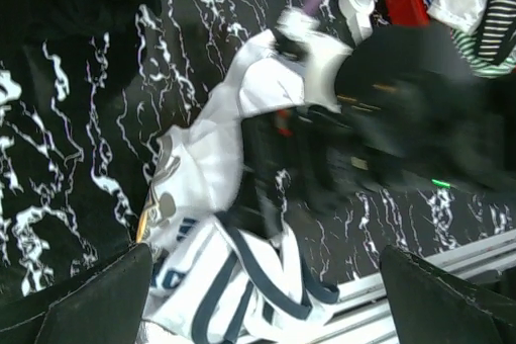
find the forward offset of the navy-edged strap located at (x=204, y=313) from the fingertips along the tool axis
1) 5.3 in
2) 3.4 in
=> 2
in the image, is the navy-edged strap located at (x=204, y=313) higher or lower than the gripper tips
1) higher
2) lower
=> 2
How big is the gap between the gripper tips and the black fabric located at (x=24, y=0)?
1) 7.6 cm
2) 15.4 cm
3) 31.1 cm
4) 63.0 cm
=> 3
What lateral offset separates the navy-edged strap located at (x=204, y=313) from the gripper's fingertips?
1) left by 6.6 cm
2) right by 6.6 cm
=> 1
